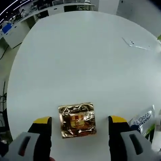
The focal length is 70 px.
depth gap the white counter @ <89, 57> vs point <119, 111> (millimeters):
48
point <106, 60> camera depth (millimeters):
161
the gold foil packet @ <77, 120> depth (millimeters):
110
